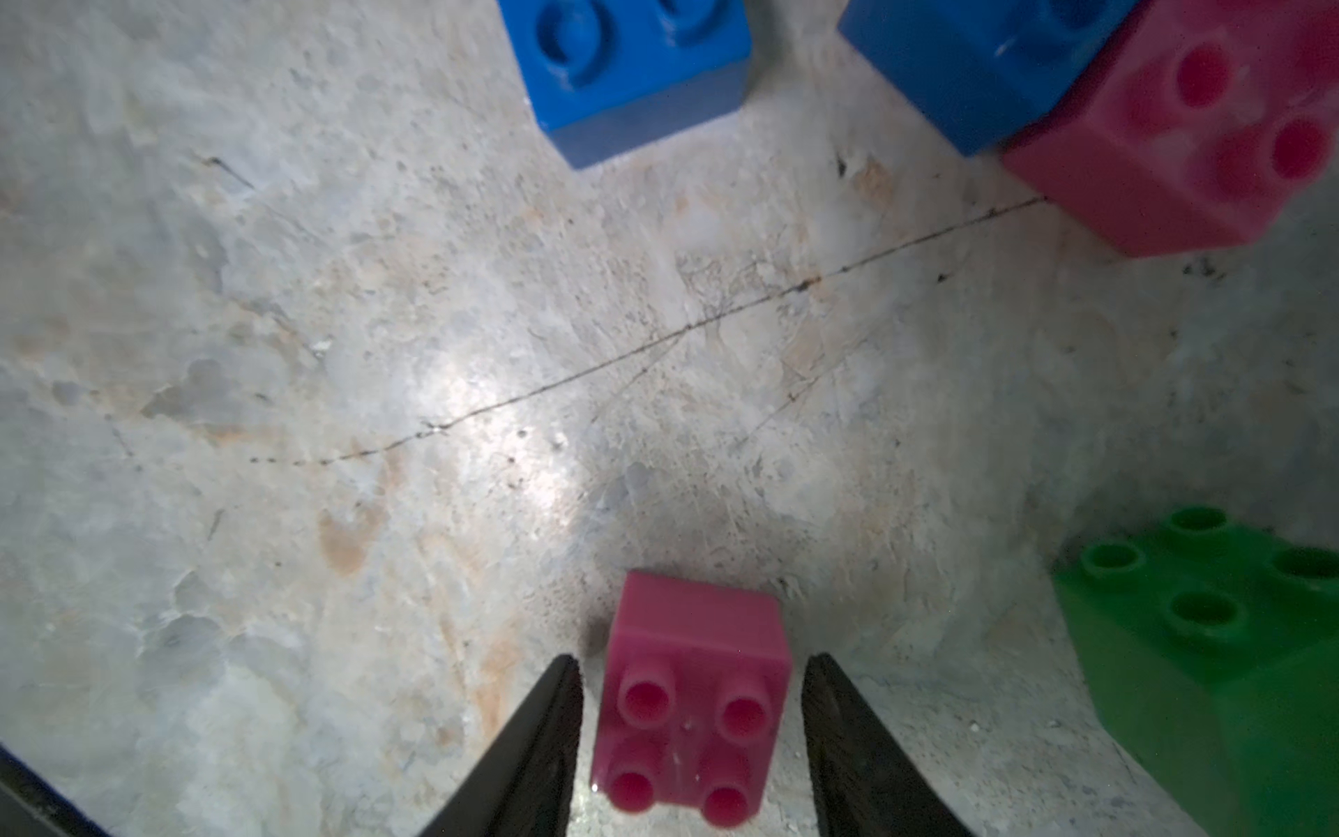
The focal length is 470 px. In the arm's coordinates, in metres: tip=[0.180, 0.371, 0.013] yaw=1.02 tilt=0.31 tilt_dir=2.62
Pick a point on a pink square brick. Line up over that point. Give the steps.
Pink square brick: pixel (695, 695)
Where the gripper would land: (685, 682)
Gap right in the image ≈ 0.001 m
Gap up in the image ≈ 0.006 m (as if seen from straight overhead; perspective puts the point's pixel below the landing spot)
Image right, in the arm's axes = (cos(yaw), sin(yaw)) = (cos(1.02), sin(1.02)) = (0.523, 0.852)
Image up, in the arm's axes = (-sin(yaw), cos(yaw)) = (-0.852, 0.523)
Move = gap right · image right + gap up · image up = 0.001 · (0.523, 0.852) + 0.006 · (-0.852, 0.523) = (-0.005, 0.004) m
New position = tip + move = (0.180, 0.371) + (-0.005, 0.004) = (0.175, 0.375) m
Length of the move = √((-0.005)² + 0.004²) = 0.006 m
Already lined up (within 0.02 m)? 0.006 < 0.02, so yes
